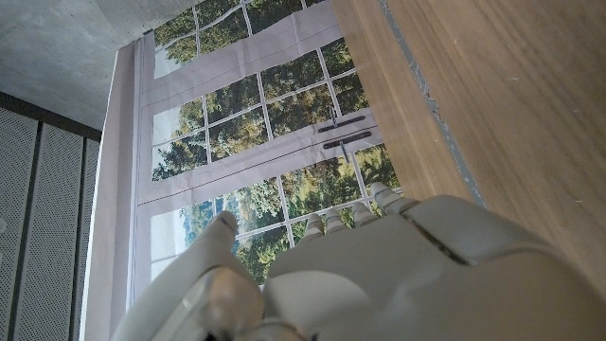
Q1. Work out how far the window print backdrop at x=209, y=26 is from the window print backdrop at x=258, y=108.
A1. 16.9 in

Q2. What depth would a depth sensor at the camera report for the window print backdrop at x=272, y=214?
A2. 21.7 in

